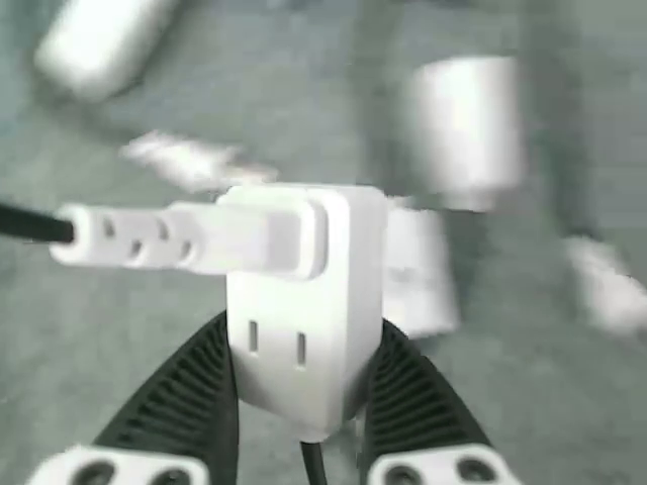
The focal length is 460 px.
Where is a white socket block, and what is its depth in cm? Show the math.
Pixel: (463, 98)
Endpoints: (459, 57), (471, 210)
Size in pixels = sqrt((471 - 459)**2 + (210 - 57)**2) = 153 px
Physical size ~ 6.8 cm
Distance = focal length * physical size / size in pixels = 460 * 6.8 / 153 = 20.4 cm
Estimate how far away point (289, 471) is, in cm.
20.6
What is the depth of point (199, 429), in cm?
8.4
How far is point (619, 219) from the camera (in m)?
0.202
